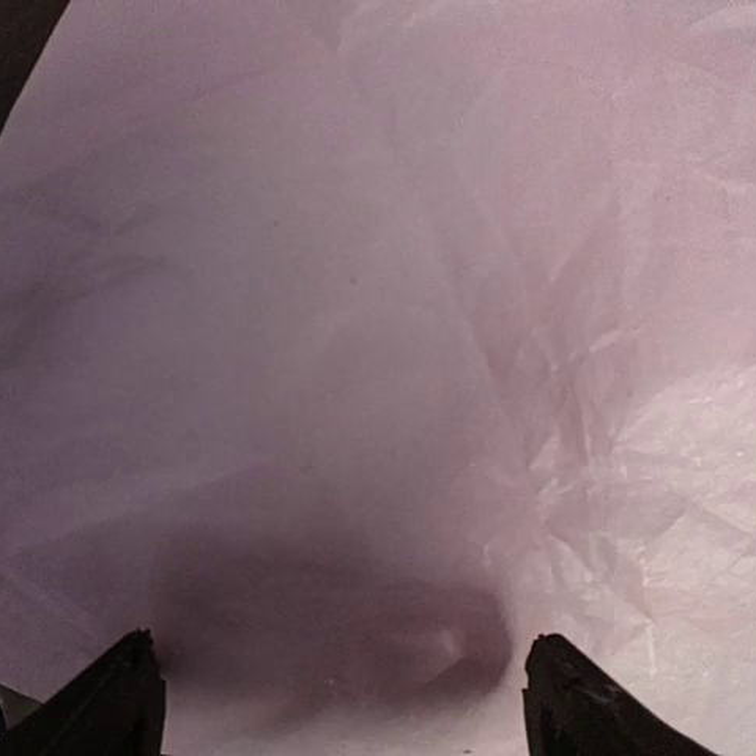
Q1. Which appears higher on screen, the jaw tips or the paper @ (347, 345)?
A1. the paper @ (347, 345)

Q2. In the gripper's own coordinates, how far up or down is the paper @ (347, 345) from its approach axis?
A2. 2.2 inches up

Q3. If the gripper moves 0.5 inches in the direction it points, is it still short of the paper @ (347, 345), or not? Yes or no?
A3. yes

